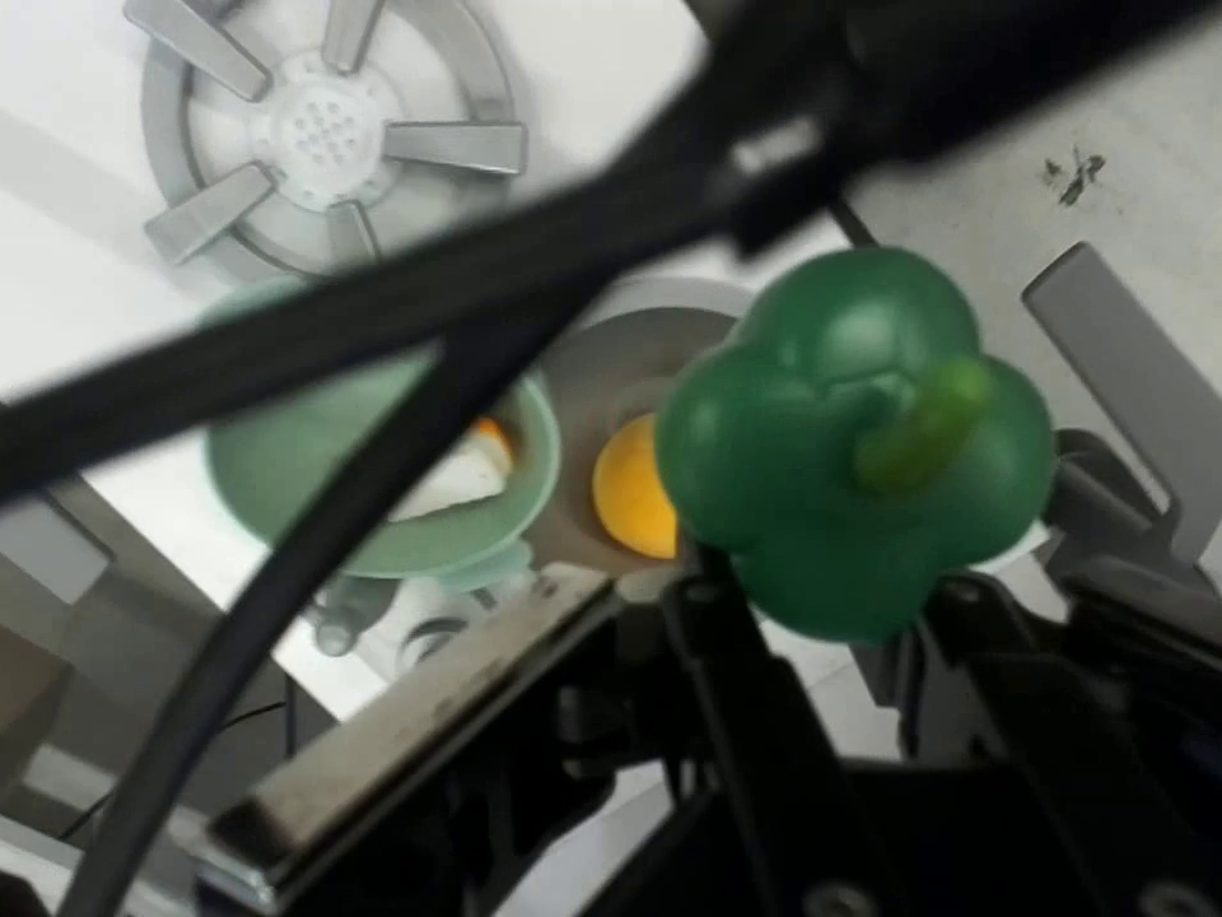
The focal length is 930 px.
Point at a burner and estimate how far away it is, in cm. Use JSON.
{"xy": [336, 135], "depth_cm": 32.8}
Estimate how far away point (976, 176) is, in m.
1.236
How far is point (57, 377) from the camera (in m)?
0.369
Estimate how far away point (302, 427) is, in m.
0.377
